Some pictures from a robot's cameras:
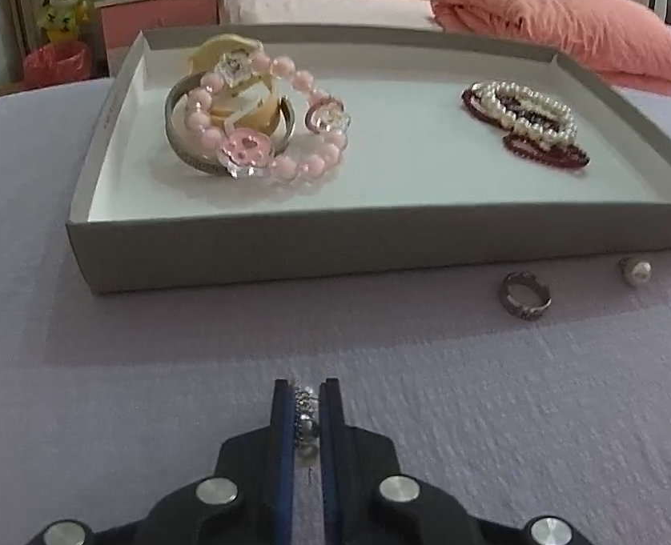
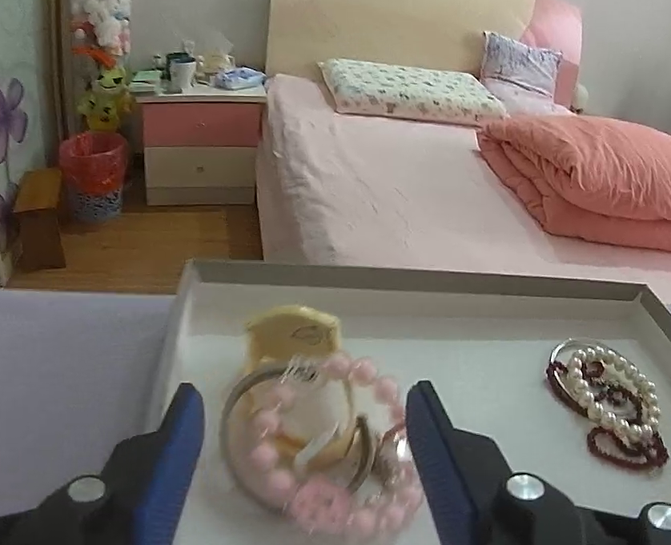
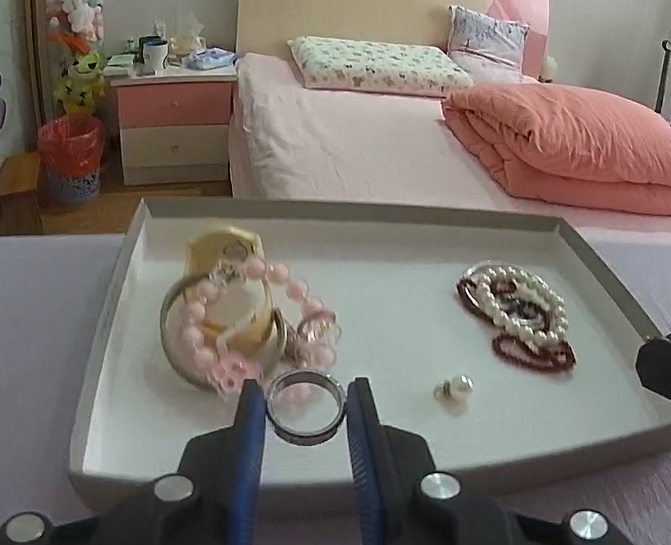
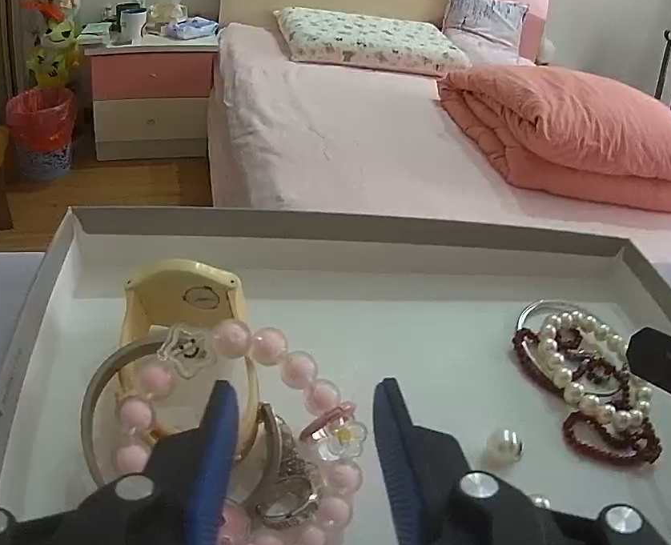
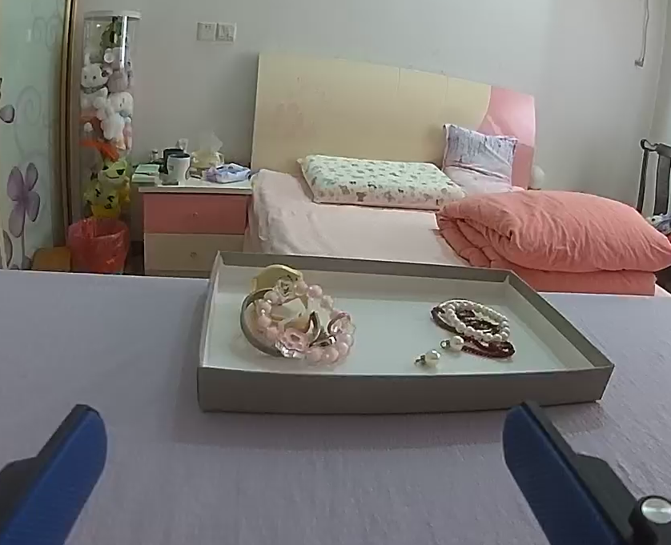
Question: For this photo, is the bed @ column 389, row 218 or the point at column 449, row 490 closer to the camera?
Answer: The point at column 449, row 490.

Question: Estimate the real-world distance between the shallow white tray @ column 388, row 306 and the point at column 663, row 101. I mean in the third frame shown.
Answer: 275.3 cm.

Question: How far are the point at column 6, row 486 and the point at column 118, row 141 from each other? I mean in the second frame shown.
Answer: 176.5 cm.

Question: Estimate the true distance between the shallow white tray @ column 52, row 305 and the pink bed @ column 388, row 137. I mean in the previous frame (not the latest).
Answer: 107.3 cm.

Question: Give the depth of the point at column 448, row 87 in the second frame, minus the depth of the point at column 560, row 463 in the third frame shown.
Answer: 155.1 cm.

